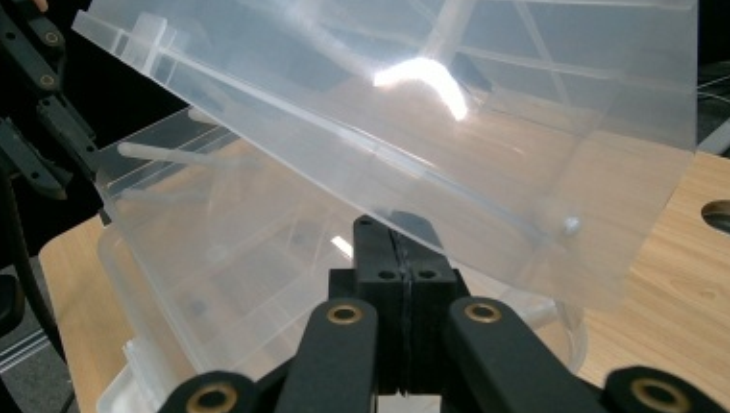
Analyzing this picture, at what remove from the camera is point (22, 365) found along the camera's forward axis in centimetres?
110.5

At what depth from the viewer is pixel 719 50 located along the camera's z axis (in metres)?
1.665

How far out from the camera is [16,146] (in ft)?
0.587

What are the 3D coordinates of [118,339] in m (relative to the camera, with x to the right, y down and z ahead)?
(-0.229, 0.123, 0.376)

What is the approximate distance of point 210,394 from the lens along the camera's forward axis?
0.180 feet

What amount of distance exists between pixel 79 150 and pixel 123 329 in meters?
0.257

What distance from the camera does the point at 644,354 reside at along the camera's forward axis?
292mm

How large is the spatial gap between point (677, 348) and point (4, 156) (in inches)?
16.21

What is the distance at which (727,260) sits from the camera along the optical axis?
0.339 meters

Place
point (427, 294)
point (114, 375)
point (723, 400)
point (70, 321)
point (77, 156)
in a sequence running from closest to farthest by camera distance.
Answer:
point (427, 294) < point (77, 156) < point (723, 400) < point (114, 375) < point (70, 321)

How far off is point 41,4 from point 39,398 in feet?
3.977

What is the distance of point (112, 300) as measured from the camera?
41.3 centimetres

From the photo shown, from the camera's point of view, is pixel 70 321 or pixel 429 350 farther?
pixel 70 321

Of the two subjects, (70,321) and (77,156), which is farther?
(70,321)

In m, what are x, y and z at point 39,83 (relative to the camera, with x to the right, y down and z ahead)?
(-0.152, -0.057, 0.191)

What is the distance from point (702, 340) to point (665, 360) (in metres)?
0.032

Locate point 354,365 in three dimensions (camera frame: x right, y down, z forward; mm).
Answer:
(-1, 22, 57)

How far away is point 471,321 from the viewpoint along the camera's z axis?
0.221 ft

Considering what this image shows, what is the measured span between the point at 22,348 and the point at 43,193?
133.7 cm

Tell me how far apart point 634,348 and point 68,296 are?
52.0 cm

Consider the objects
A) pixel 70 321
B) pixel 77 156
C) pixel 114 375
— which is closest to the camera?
pixel 77 156

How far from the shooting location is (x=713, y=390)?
268mm

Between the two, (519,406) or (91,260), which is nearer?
(519,406)
